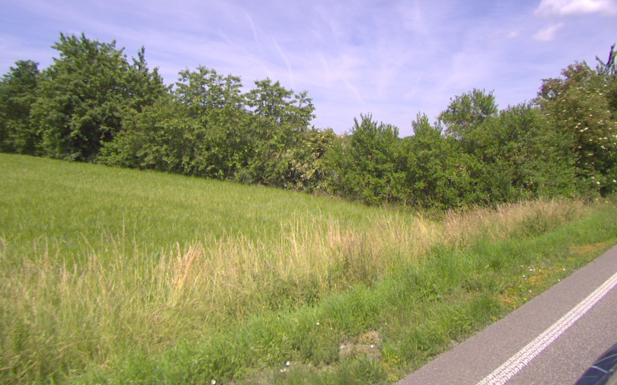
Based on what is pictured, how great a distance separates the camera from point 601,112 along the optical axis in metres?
19.6

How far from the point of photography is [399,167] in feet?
66.4

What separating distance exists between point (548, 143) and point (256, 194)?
13771mm

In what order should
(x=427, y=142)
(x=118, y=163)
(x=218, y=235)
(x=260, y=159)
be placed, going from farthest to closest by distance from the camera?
1. (x=118, y=163)
2. (x=260, y=159)
3. (x=427, y=142)
4. (x=218, y=235)

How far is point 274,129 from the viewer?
2201 centimetres

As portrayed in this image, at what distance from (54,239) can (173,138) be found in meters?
15.8

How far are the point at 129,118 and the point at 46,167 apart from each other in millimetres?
6233

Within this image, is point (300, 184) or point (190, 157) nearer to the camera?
point (300, 184)

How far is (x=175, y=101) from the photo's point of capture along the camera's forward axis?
23.8 metres

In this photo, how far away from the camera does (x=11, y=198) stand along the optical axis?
12387 mm

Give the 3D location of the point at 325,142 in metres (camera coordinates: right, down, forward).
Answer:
(1.18, -3.47, 28.55)

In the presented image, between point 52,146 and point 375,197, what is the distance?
2354 cm

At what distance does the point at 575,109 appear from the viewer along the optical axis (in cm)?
2026

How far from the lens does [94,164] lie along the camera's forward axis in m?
26.8

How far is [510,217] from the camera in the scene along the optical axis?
12.5m

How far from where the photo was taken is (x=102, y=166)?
24436 millimetres

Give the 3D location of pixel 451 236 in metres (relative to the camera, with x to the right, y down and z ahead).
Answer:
(3.05, 0.91, 8.77)

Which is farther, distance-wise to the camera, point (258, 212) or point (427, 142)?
point (427, 142)

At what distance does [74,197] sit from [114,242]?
6.48 metres

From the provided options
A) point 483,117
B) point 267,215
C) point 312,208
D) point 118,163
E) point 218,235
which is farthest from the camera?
point 118,163

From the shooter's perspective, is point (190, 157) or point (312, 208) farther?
point (190, 157)

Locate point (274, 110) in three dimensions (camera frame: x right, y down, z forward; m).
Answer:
(-2.01, -4.61, 22.83)

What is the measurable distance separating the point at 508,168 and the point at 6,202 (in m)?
19.0
